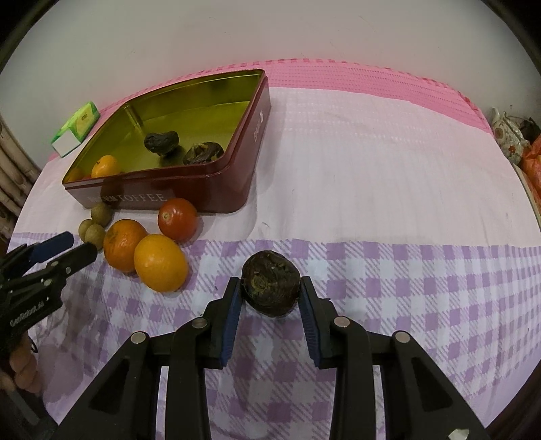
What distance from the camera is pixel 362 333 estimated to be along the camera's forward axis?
68 millimetres

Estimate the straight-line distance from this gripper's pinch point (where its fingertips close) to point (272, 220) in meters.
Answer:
0.049

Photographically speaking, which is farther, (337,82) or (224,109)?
(337,82)

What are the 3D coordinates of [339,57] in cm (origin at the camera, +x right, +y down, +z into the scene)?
(14.6, -35.5, 30.2)

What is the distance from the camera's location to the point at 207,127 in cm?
22.4

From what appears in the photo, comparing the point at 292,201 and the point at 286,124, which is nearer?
the point at 292,201

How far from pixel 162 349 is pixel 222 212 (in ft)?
0.368

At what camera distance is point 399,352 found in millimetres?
56

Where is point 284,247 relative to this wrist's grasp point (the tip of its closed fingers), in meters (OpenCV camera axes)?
(0.009, -0.025, 0.011)

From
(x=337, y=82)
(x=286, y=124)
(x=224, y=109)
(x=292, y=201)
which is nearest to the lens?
(x=292, y=201)

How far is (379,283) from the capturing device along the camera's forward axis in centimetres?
12.2

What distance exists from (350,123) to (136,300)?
0.275 m

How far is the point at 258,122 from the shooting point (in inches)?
6.77

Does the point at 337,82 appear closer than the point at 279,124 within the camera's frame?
No

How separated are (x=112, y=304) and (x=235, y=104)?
27.1cm

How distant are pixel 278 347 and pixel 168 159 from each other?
8.33 inches

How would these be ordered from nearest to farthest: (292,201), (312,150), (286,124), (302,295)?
(302,295) < (292,201) < (312,150) < (286,124)

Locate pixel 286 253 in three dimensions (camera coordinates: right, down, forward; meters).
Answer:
(0.012, 0.016, 0.138)

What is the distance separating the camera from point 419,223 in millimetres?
138

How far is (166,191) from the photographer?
142 millimetres

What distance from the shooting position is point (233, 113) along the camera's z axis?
230 mm

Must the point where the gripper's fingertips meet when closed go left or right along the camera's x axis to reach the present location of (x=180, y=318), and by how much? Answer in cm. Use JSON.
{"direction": "left", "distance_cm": 6.1}

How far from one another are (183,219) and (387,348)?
138 mm

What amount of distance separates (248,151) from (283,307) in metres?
0.116

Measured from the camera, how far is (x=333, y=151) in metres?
0.181

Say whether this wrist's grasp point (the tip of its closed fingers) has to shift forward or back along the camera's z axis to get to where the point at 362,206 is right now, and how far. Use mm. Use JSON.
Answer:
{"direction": "forward", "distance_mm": 22}

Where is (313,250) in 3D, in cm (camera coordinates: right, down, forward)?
(3.0, 1.4, 13.8)
